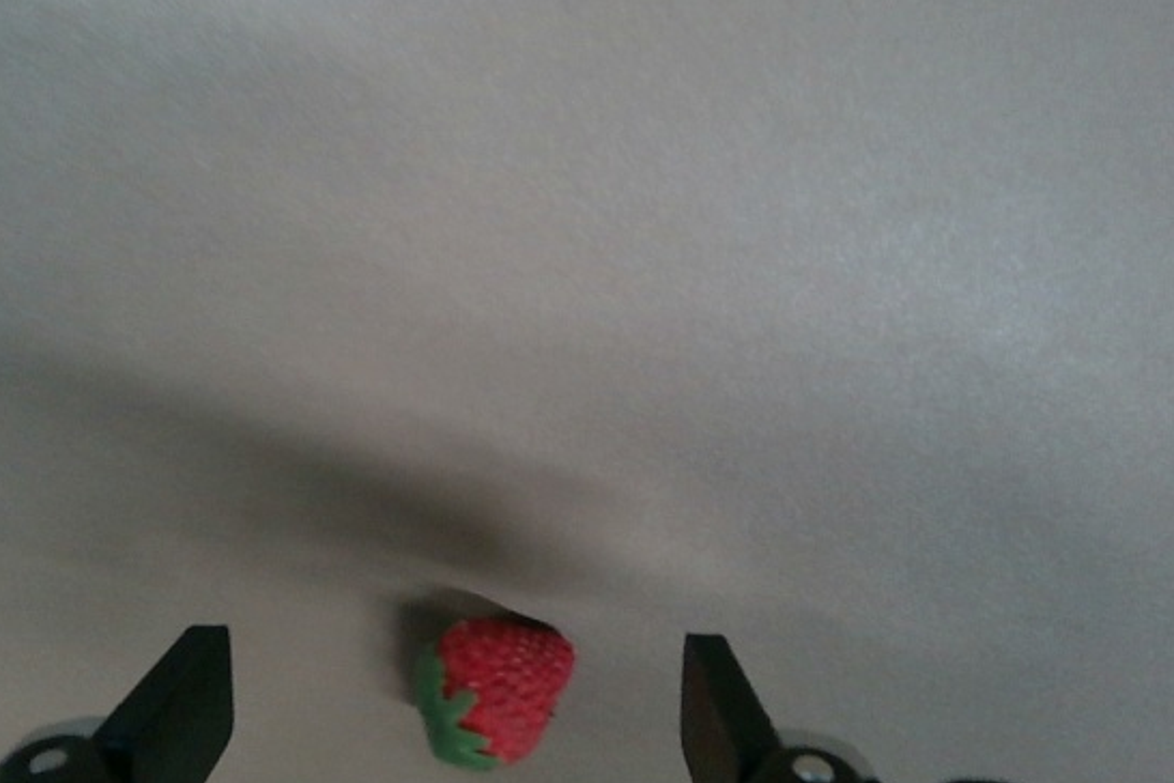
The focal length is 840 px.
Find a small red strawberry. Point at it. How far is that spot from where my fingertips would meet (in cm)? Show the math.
Where the fingertips would meet: at (457, 685), depth ~ 16.4 cm
Small red strawberry: at (495, 674), depth ~ 17.3 cm
Ahead = object depth - fingertip depth = 17.3 - 16.4 = 0.9 cm
Right of the fingertips ~ 0.7 cm
Down from the fingertips ~ 0.1 cm
Total distance = sqrt(ahead**2 + right**2 + down**2) = sqrt(0.9**2 + 0.7**2 + 0.1**2) = 1.1 cm
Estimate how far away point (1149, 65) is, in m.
0.169
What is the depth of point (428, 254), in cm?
17.5
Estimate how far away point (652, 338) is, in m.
0.180
